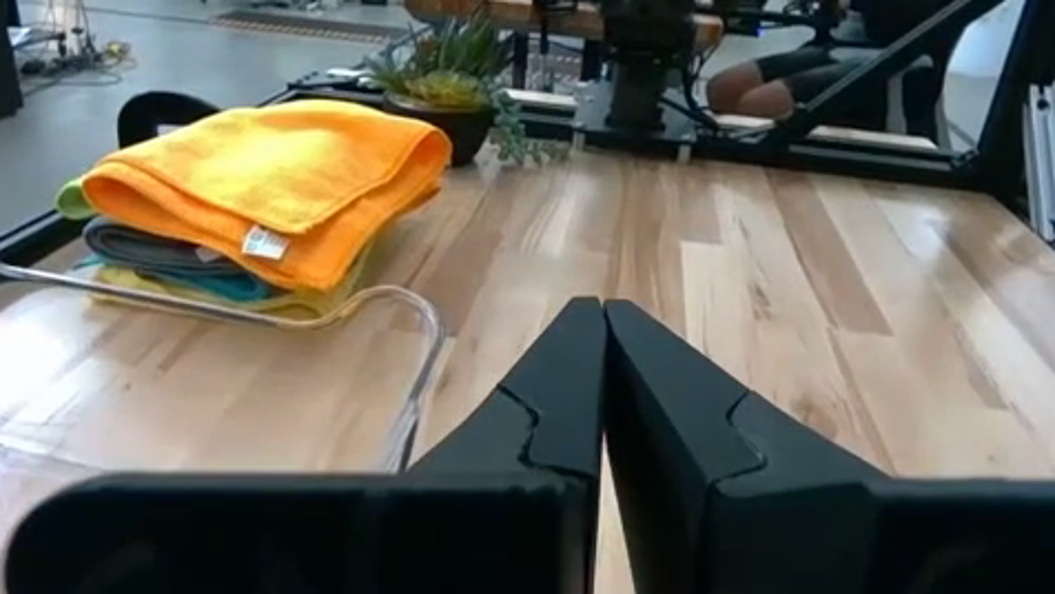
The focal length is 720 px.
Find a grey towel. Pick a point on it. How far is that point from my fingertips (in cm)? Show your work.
Where the fingertips would meet: at (614, 335), depth ≈ 11.0 cm
Grey towel: at (136, 249), depth ≈ 41.9 cm
Forward = object depth - fingertip depth = 41.9 - 11.0 = 30.9 cm
Right of the fingertips ≈ -25.2 cm
Down from the fingertips ≈ 0.4 cm
Straight-line distance = √(forward² + right² + down²) = √(30.9² + (-25.2)² + 0.4²) = 39.9 cm
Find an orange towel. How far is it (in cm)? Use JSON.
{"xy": [280, 182], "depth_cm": 42.0}
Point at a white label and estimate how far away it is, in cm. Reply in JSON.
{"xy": [264, 244], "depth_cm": 38.4}
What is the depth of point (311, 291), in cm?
39.0
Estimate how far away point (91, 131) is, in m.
3.176
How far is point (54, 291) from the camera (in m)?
0.435
